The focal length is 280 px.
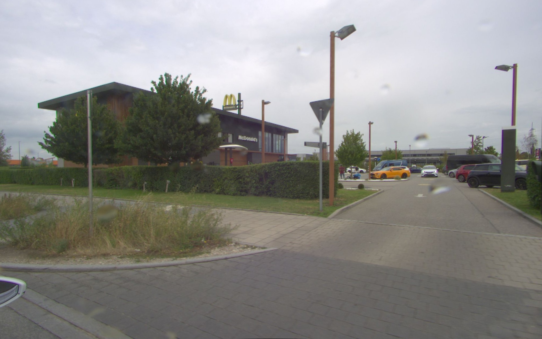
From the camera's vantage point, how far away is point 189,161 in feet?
52.9

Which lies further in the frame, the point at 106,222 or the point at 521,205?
the point at 521,205

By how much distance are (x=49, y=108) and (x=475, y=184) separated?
4561 centimetres

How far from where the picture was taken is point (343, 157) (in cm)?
2932

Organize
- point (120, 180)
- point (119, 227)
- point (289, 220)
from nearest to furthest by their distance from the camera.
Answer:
point (119, 227) → point (289, 220) → point (120, 180)

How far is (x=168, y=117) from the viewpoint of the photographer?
14035 millimetres

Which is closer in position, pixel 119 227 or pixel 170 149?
pixel 119 227

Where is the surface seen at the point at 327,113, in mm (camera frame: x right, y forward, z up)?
(1677, 8321, 1771)

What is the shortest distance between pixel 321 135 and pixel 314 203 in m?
2.88

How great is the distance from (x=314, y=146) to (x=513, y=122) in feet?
36.2

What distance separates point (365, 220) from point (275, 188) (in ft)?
17.7

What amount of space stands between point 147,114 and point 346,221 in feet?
38.7

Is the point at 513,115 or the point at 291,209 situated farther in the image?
the point at 513,115

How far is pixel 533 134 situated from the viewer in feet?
218

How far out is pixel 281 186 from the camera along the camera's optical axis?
11.9 metres

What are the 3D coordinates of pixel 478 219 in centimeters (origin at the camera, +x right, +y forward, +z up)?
(533, 713, -111)

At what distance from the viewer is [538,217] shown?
701 centimetres

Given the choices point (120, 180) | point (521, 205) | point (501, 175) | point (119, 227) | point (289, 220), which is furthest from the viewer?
point (120, 180)

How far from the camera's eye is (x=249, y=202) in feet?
34.9

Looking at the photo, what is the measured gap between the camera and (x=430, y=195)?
43.8 ft

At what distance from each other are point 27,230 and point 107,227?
4.86 feet

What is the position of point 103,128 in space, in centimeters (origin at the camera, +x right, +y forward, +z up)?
(-1262, 2082, 336)

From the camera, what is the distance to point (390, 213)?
8.19 m
